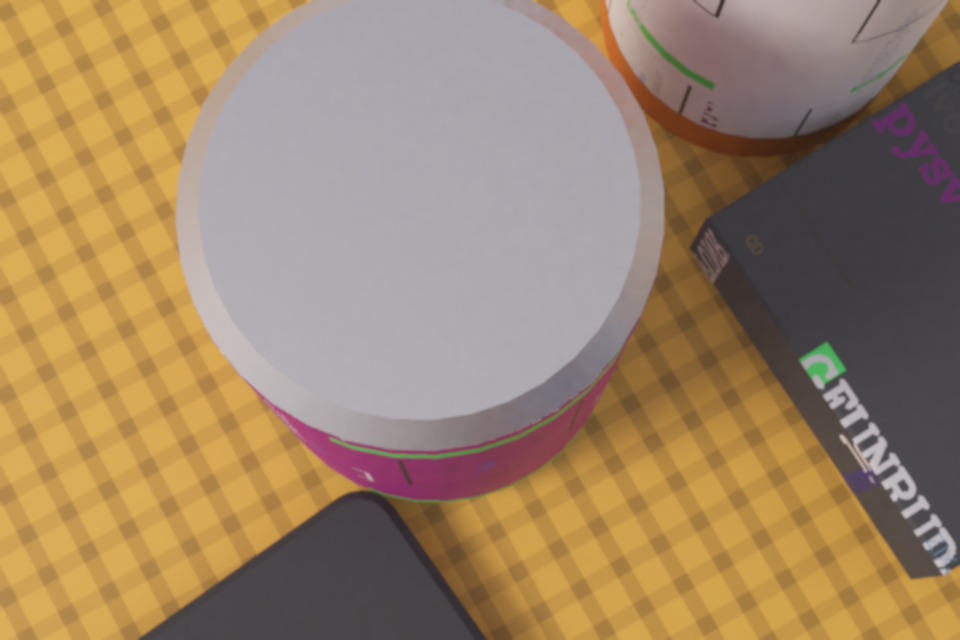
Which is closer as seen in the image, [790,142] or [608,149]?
[608,149]

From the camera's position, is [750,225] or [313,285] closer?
[313,285]

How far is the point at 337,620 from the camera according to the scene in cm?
34.5

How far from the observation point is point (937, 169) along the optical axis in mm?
345

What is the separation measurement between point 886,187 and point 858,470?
0.185 feet

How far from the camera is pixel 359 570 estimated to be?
0.347m

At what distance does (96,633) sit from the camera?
1.171ft

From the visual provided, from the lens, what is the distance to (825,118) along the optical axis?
0.352 metres

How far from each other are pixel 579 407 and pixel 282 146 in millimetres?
66

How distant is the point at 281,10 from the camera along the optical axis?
381 millimetres

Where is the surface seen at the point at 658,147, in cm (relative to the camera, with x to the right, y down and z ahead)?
(3.8, -3.7, 37.5)

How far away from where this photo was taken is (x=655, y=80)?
35.4 centimetres

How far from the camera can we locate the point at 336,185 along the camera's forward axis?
0.854ft

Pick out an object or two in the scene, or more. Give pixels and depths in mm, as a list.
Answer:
- can [422,235]: 259 mm

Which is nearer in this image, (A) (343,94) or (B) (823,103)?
(A) (343,94)

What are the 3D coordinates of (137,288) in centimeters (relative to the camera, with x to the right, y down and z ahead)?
(-7.3, -0.7, 37.0)

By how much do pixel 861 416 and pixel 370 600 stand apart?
0.103 metres

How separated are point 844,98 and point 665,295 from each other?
0.057 meters
